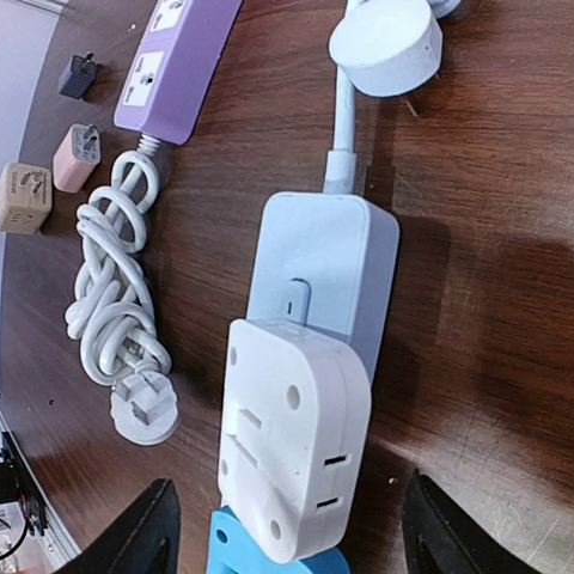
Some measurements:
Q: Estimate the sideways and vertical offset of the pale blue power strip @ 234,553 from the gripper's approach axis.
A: left: 1.9 cm, down: 4.9 cm
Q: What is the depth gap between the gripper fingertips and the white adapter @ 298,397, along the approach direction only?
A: approximately 1.5 cm
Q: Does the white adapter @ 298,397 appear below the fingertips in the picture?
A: no
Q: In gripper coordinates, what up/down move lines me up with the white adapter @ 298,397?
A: up: 2.3 cm
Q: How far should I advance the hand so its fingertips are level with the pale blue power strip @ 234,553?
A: approximately 1.1 cm
